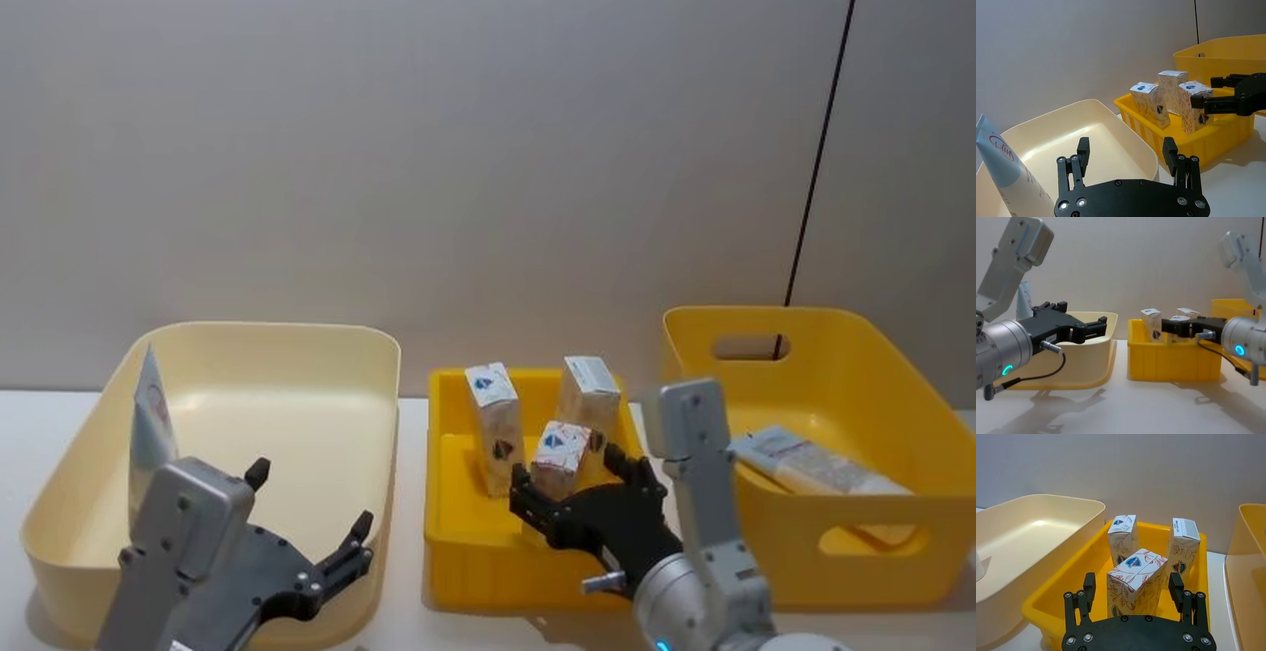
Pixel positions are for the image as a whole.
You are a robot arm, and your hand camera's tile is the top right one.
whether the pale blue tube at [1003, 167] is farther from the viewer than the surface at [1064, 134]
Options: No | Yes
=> No
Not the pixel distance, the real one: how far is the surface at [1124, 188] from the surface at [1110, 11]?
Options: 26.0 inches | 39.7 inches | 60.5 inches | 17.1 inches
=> 17.1 inches
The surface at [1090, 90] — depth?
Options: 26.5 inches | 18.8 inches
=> 18.8 inches
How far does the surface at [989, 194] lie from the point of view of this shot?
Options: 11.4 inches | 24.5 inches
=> 11.4 inches
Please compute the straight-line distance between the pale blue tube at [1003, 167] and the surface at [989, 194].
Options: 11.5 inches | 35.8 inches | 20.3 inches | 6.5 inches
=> 6.5 inches
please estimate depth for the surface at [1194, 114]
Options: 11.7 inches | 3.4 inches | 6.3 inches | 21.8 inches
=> 11.7 inches
